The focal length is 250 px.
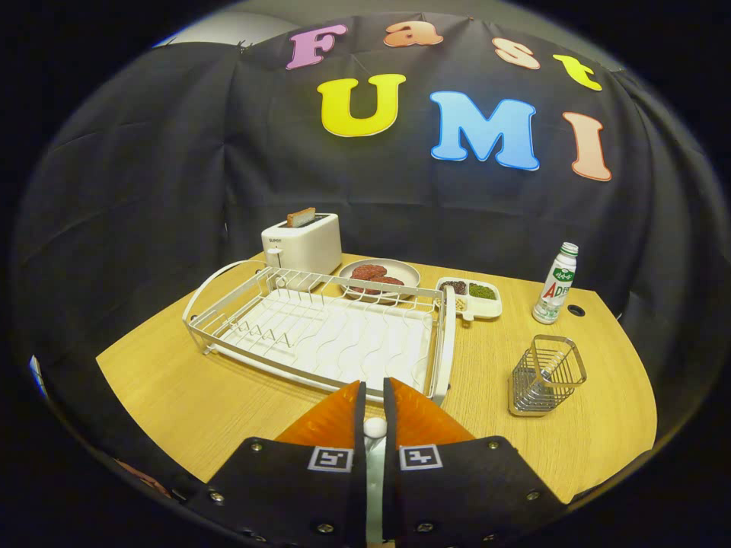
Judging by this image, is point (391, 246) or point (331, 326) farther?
point (391, 246)

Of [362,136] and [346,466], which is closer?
[346,466]

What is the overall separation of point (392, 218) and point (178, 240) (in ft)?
2.67

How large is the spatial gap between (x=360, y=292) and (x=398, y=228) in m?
0.36

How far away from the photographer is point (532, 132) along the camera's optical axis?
1.691 ft

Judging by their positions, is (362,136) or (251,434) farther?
(362,136)

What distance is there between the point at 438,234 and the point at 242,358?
0.67m

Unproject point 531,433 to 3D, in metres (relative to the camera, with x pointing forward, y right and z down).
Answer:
(0.189, 0.201, 0.222)

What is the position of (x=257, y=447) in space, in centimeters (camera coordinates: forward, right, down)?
(6.0, -3.9, 6.8)

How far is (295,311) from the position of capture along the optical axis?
0.48 metres

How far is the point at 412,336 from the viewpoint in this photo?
1.305ft

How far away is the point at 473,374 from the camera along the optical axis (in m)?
0.31

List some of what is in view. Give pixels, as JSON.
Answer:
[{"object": "wire basket", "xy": [544, 375]}, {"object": "white wire dish rack", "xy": [320, 331]}]

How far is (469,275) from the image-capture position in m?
0.66

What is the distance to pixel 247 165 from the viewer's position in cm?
82.3

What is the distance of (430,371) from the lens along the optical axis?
0.32 metres

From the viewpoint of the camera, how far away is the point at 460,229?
731 millimetres

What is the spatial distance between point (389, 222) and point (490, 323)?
0.49 metres
